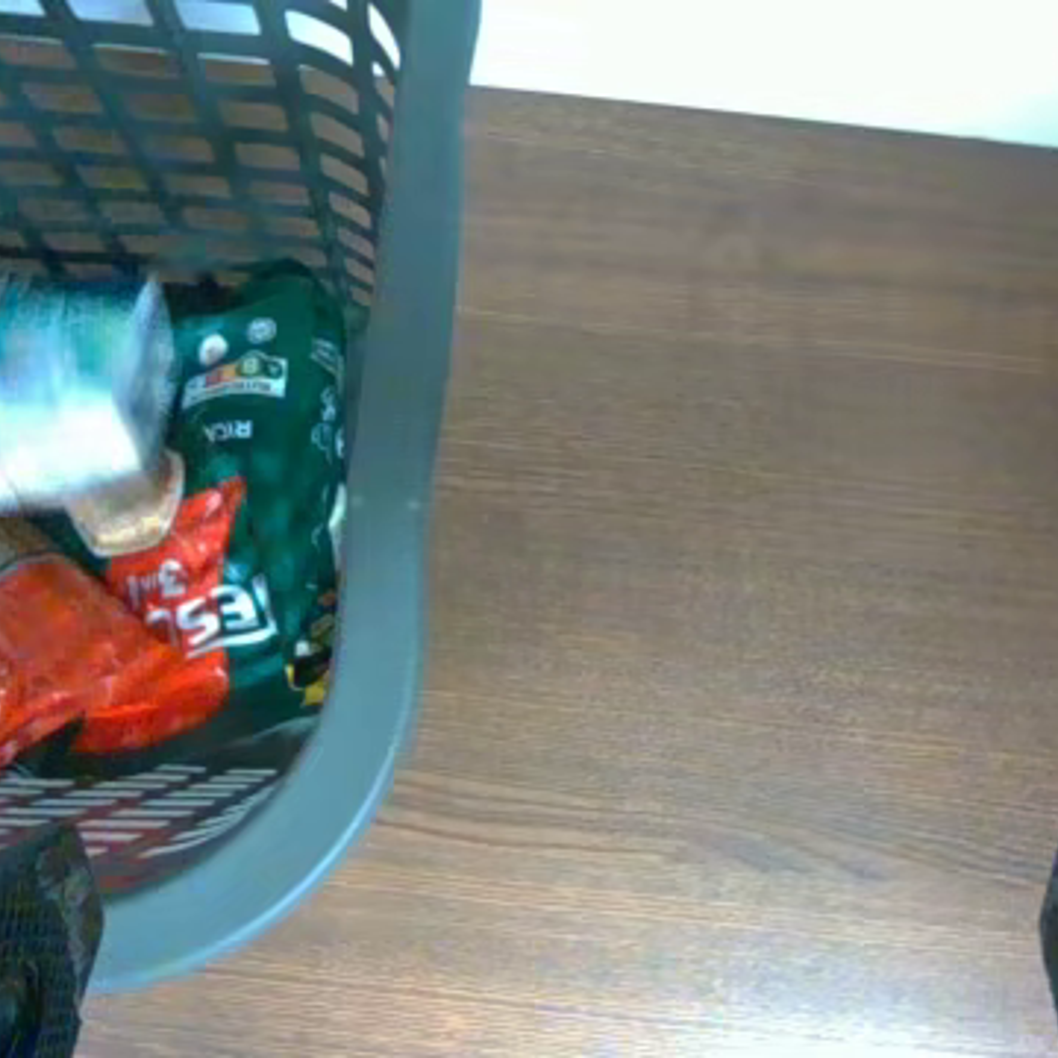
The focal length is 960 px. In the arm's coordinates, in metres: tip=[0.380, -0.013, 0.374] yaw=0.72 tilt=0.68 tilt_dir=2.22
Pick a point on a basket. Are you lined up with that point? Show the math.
Basket: pixel (101, 136)
Spot straight below the gripper: (529, 793)
Offset right in the picture: about -0.175 m
Offset up in the picture: about 0.251 m
Picture right, in the arm's axes = (cos(yaw), sin(yaw)) = (cos(0.72), sin(0.72)) = (0.752, 0.659)
Picture up, in the arm's axes = (-sin(yaw), cos(yaw)) = (-0.659, 0.752)
Move = offset right * picture right + offset up * picture up = -0.175 * (0.752, 0.659) + 0.251 * (-0.659, 0.752) = (-0.297, 0.073) m
Goal = tip + move = (0.380, -0.013) + (-0.297, 0.073) = (0.083, 0.060) m
Length of the move = sqrt((-0.297)^2 + 0.073^2) = 0.306 m
Lined up (within 0.02 m)? 0.306 >= 0.02, so no
